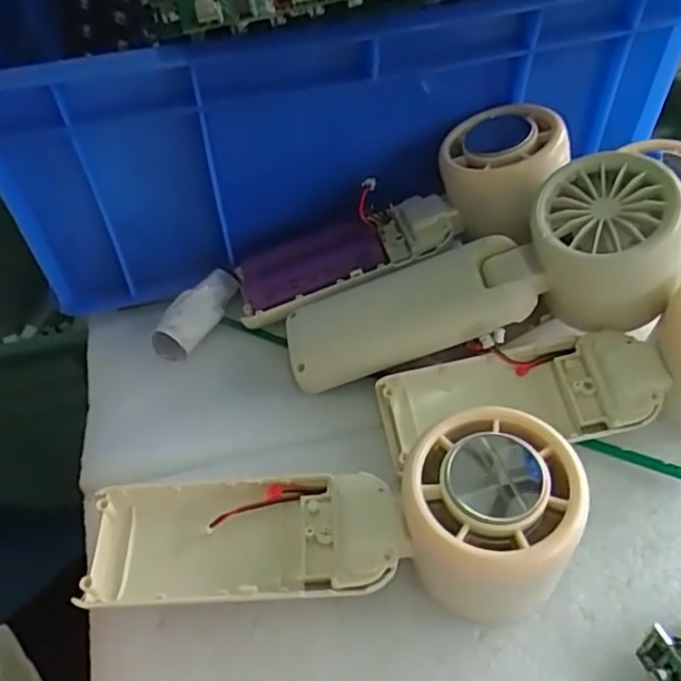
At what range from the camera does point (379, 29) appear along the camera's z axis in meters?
0.25

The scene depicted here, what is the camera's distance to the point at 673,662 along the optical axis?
202 mm

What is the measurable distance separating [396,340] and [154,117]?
13.4cm

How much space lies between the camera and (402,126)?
30.1cm

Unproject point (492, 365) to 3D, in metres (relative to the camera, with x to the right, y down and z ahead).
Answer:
(0.063, 0.010, 0.271)

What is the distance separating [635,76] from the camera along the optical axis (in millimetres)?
333

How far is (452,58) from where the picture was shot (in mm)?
275

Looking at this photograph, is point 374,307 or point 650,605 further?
point 374,307

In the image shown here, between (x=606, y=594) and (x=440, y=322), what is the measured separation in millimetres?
116

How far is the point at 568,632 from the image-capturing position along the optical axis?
8.74 inches

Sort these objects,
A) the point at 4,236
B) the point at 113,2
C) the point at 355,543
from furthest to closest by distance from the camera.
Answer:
the point at 4,236
the point at 113,2
the point at 355,543

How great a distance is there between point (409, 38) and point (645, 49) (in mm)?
132

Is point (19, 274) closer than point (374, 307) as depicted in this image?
No

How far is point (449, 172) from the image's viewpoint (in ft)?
0.95

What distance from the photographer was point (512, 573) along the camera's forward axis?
0.19 metres

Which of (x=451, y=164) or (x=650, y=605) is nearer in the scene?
(x=650, y=605)

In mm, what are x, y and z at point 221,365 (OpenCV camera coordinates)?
(-56, 12, 311)

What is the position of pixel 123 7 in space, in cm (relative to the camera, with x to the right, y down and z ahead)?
(-12.6, -19.4, 38.4)

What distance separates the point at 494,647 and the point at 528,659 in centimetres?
1.1

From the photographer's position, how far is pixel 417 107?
0.964ft

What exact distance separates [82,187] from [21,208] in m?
0.03

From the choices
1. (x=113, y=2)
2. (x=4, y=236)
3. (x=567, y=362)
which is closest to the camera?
(x=567, y=362)

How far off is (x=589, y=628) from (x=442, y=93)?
221 millimetres
